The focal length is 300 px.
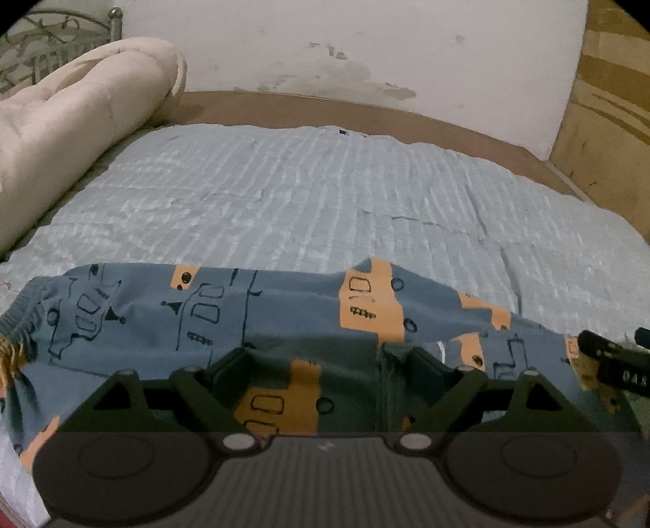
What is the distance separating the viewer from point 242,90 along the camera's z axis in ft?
3.746

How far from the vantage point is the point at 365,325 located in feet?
0.597

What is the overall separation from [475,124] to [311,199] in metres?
1.214

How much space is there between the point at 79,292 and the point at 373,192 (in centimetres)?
31.6

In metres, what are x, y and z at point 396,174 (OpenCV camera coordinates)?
(0.096, -0.149, 0.396)

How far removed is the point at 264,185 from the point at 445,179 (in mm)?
258

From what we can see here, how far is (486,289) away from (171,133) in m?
0.567

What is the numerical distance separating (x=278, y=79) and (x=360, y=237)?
3.989 feet

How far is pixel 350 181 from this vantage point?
36.4 cm

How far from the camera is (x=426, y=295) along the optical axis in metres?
0.208

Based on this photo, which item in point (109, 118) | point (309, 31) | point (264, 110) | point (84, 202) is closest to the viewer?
point (84, 202)

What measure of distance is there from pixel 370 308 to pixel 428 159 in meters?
0.375

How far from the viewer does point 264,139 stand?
450 millimetres

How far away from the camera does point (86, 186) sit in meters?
0.319

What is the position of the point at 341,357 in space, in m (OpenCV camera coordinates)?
(0.007, 0.043, 0.165)

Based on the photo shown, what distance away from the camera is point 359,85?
1093 mm

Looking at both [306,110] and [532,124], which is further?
[532,124]

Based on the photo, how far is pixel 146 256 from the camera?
22.0 centimetres

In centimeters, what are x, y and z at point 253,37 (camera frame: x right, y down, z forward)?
(-32.3, -106.3, 96.8)

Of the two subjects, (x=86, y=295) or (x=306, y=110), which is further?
(x=306, y=110)

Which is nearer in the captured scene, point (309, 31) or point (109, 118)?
point (109, 118)

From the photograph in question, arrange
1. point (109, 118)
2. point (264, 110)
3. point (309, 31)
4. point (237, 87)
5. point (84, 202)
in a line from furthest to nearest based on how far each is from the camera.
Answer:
point (237, 87), point (309, 31), point (264, 110), point (109, 118), point (84, 202)

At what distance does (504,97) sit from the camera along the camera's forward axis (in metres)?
0.985
